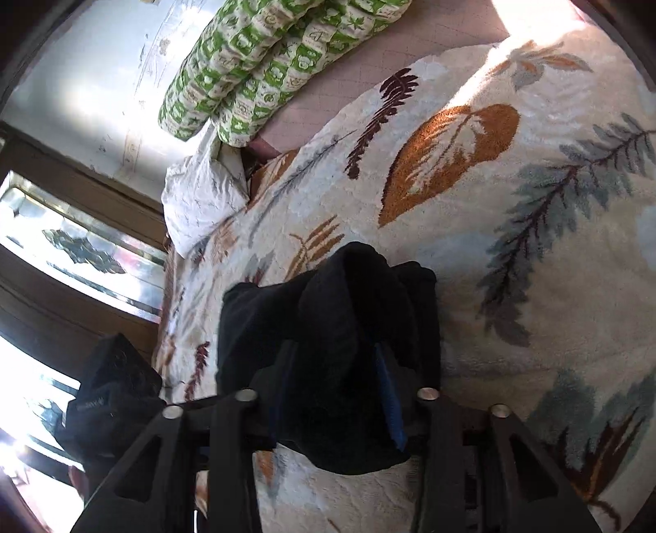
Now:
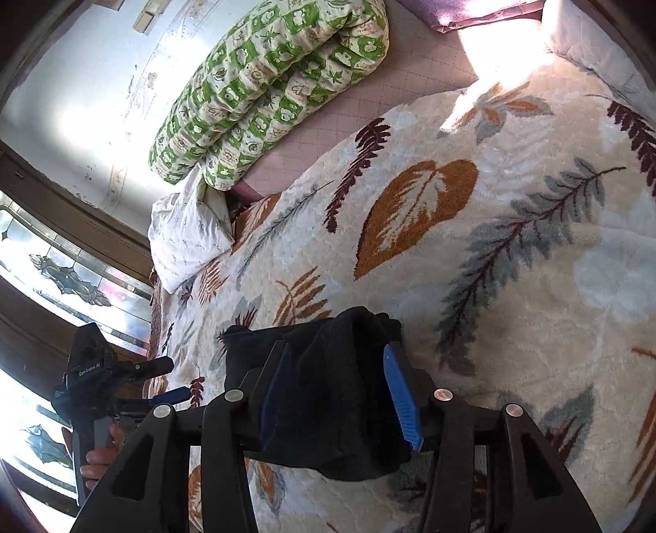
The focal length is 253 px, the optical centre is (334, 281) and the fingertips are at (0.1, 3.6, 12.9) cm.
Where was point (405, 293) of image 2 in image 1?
[441, 241]
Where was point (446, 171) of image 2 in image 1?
[483, 114]
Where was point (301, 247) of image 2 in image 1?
[319, 197]
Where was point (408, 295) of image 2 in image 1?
[445, 243]
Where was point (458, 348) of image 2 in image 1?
[507, 310]
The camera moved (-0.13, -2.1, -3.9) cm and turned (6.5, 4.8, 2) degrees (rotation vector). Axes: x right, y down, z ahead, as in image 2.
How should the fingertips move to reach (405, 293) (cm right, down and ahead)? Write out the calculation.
In image 1: (441, 241)
Lens distortion: too large to triangulate
Estimated depth ~ 20.6 cm
Right of the camera = (x - centre x) * depth / focal length = (405 - 334) * 20.6 / 253 = 5.8 cm
Down from the camera = (y - centre y) * depth / focal length = (293 - 281) * 20.6 / 253 = 1.0 cm
From the fingertips = (right, down, depth) - fingertips = (5.8, 1.0, 20.6) - (0.1, 3.6, 12.9) = (5.7, -2.6, 7.7) cm
Between the fingers? no
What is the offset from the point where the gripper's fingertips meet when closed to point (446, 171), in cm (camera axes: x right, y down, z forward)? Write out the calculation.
In image 1: (483, 114)
Lens distortion: too large to triangulate
Estimated depth ~ 22.6 cm
Right of the camera ~ 11.6 cm
Down from the camera ~ -11.5 cm
From the fingertips = (right, down, depth) - fingertips = (11.6, -11.5, 22.6) - (0.1, 3.6, 12.9) = (11.5, -15.1, 9.7) cm
Between the fingers? no
